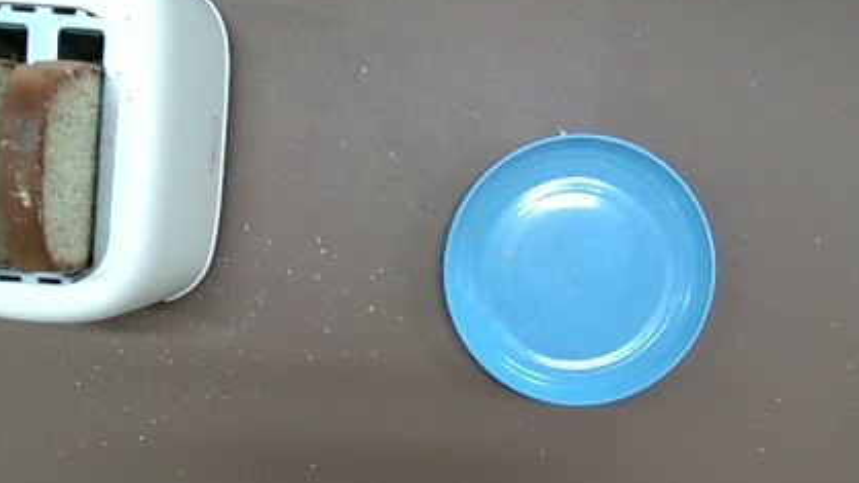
Q: Would a finger opening of 48 centimeters be too small for the blue plate @ 580,253? Yes or no?
A: no
Q: The bread slice @ 52,105: which way does the blue plate @ 580,253 have to move to get there, right or left?
A: left
Q: With the blue plate @ 580,253 as the destination, does the bread slice @ 52,105 travel closer to the camera or farther from the camera?
A: farther
Q: For the bread slice @ 52,105 to reach the blue plate @ 580,253, which vertical direction in the image does it need to move?
A: down
